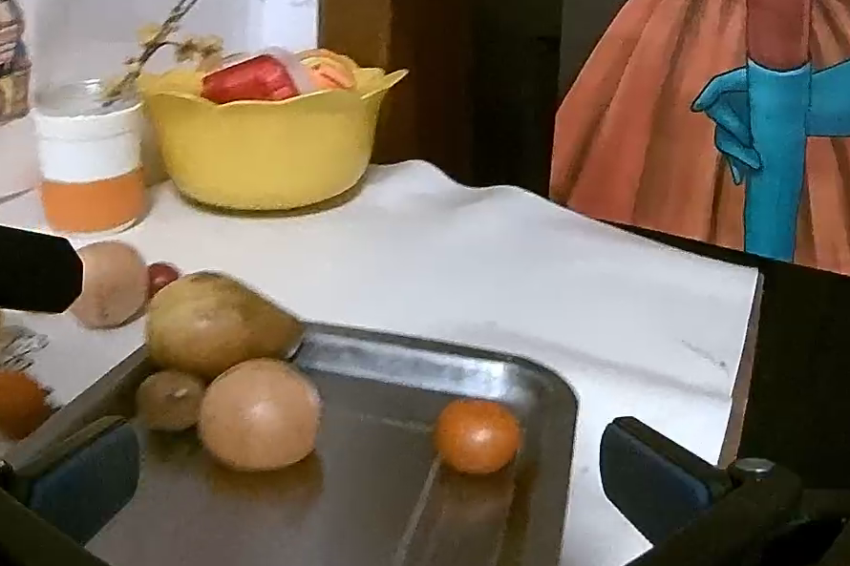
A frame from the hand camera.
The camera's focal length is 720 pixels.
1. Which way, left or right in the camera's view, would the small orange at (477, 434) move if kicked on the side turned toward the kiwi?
right
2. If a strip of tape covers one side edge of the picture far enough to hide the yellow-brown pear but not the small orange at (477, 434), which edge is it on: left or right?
left
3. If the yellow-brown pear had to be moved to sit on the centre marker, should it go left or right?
right
